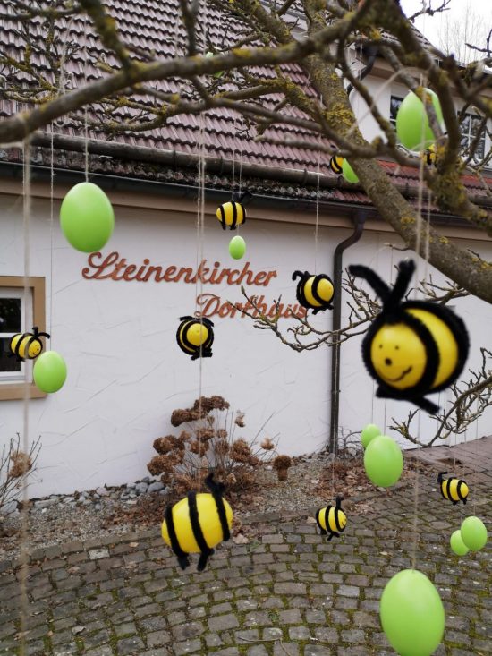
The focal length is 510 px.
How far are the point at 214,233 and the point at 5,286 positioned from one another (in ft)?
7.72

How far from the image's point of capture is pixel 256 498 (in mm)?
5621

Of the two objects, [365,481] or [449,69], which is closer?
[449,69]

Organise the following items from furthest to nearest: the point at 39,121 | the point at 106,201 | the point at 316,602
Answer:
the point at 316,602, the point at 106,201, the point at 39,121

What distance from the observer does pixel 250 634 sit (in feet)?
11.1

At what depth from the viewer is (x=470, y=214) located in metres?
1.64

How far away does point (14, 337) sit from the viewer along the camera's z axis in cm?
342

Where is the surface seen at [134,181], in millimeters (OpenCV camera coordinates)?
(-1133, -1493, 5227)

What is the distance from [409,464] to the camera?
7012 millimetres

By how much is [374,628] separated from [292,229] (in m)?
4.55

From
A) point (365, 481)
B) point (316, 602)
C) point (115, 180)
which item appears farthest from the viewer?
point (365, 481)

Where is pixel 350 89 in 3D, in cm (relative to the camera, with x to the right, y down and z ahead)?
(86, -196, 422)

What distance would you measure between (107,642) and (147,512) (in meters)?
1.90

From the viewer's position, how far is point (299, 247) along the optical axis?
669cm

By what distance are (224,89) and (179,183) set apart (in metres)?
1.86

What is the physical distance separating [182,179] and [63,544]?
3.77 meters

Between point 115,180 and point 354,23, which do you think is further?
point 115,180

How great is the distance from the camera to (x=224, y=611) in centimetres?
363

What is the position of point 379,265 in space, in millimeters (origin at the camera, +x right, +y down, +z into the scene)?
(1935, -906, 7434)

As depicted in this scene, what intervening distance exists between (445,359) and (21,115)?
1.09 m

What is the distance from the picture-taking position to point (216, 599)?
3.79m

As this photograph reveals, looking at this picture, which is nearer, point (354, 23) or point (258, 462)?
point (354, 23)

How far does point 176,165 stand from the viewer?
5461mm
